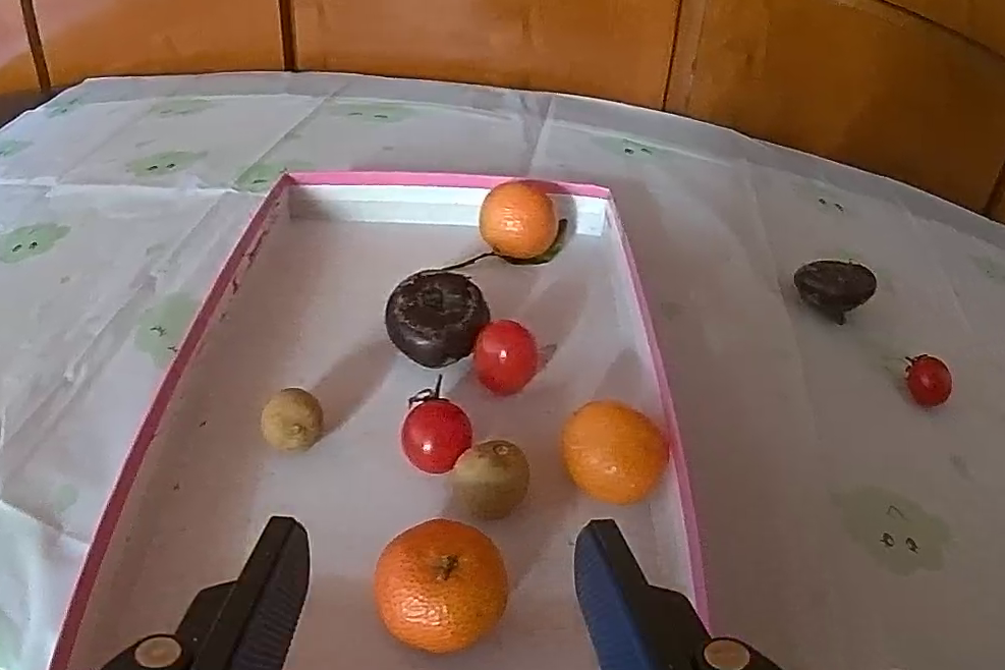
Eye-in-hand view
(1) In the OpenGL convention, where the camera looks down the negative z axis, which object has the more negative z value, the dark fruit at <435, 311> or the orange at <441, 577>?
Solution: the dark fruit
(2) If a sensor reports each object's distance from the lens in meters, which reading would be lower, the orange at <441, 577> or the dark fruit at <435, 311>?
Solution: the orange
